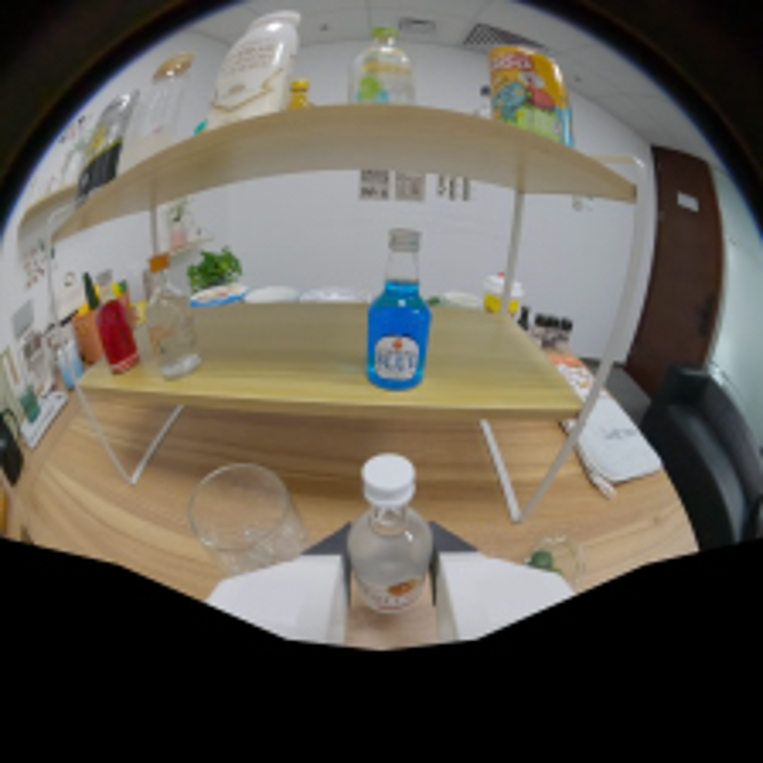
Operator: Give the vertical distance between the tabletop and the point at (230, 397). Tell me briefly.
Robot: It's 16 cm up.
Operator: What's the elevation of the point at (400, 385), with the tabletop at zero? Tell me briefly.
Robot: It's 16 cm up.
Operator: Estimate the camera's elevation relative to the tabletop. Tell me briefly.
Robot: The camera is at 27 cm.
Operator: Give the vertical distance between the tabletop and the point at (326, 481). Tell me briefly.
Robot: Its height is 0 cm.
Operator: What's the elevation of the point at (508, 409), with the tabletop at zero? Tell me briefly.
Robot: Its height is 16 cm.
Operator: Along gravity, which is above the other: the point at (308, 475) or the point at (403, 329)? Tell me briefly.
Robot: The point at (403, 329) is higher.
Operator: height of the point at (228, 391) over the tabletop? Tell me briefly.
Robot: Its height is 16 cm.
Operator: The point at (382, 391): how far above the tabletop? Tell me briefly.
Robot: It's 16 cm up.
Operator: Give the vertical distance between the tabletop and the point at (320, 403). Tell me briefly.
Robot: It's 16 cm up.
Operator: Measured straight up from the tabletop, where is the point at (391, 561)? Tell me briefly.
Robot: Its height is 16 cm.
